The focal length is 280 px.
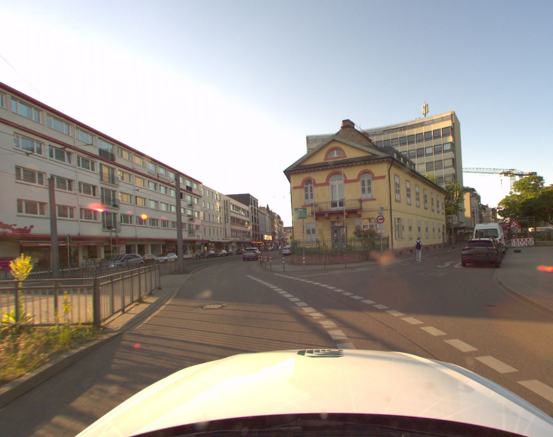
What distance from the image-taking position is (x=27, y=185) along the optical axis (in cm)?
2878

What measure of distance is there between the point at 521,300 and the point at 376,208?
19.5 meters

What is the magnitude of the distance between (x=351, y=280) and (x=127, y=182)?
39412 mm

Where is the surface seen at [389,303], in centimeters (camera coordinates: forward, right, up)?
(625, 271, -201)

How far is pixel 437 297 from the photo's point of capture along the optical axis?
261 inches

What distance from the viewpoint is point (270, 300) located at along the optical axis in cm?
754

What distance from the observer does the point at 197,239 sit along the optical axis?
2064 inches

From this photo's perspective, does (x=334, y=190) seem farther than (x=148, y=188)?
No

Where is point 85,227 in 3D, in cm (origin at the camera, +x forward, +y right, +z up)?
(3406, -2050, -118)

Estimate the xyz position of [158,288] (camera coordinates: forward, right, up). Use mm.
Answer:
(10974, -4260, -2612)

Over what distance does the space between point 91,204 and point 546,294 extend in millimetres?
40160

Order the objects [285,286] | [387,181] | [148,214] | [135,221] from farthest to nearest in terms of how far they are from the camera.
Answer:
[148,214] > [135,221] > [387,181] > [285,286]

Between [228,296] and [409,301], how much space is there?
5087 millimetres

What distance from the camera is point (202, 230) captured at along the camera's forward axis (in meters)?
63.5

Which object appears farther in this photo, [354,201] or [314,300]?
[354,201]

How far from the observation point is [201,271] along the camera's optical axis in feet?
66.1

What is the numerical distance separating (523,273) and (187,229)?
180ft

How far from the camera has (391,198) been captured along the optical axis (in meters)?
24.9

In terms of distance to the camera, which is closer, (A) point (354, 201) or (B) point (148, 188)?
(A) point (354, 201)

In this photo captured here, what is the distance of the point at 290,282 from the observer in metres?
11.1

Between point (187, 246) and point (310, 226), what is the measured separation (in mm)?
35605

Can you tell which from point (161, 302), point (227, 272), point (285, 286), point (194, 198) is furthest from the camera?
point (194, 198)

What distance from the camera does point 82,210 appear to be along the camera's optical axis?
3437cm
